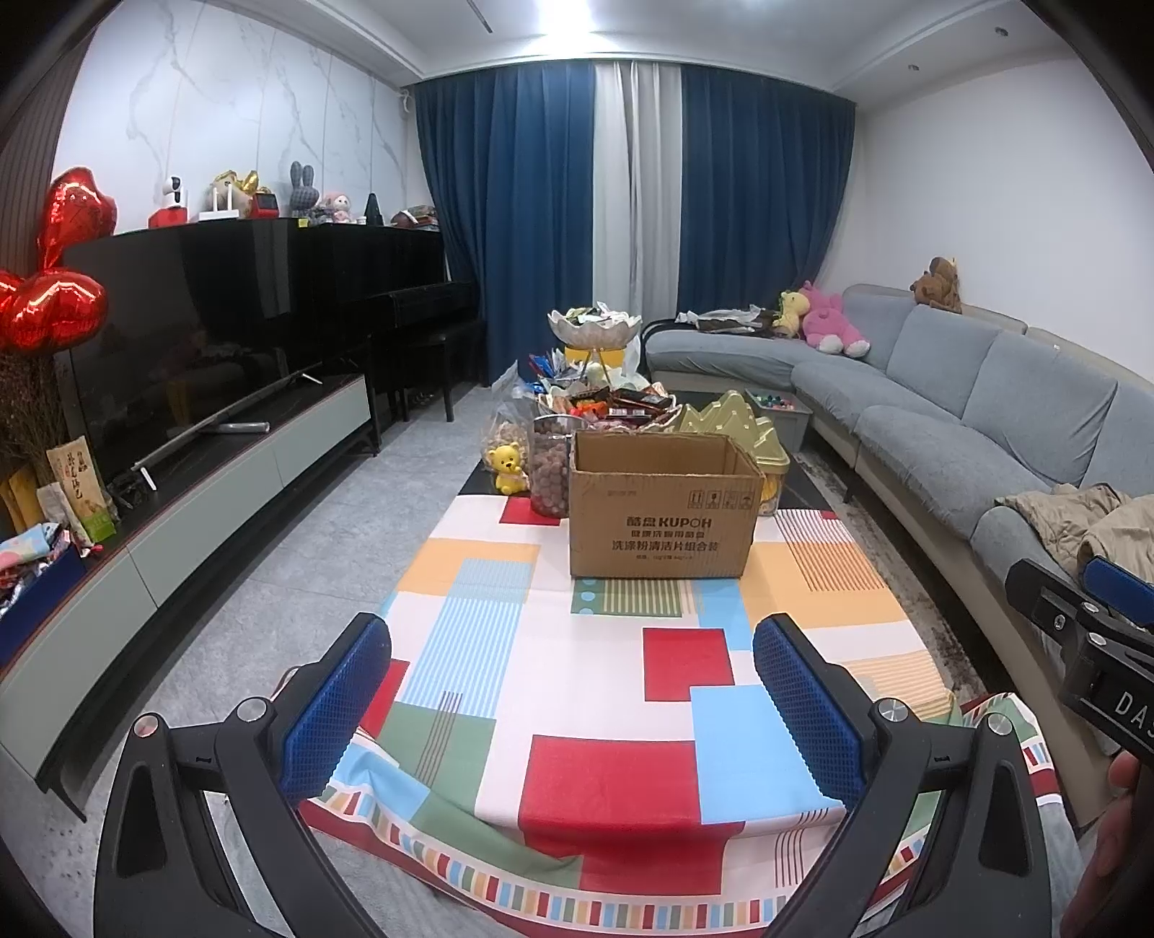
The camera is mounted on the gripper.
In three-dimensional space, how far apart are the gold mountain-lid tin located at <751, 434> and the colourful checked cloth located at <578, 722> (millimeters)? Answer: ~505 millimeters.
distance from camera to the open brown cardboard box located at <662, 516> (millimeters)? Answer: ~519 millimeters.
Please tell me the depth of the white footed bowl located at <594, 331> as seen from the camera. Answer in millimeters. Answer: ~815 millimeters.
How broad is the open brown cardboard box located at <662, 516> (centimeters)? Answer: ~23.3 centimeters.
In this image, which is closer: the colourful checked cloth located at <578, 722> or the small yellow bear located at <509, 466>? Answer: The colourful checked cloth.
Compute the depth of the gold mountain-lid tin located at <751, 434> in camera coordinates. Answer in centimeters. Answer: ~66.5 centimeters.
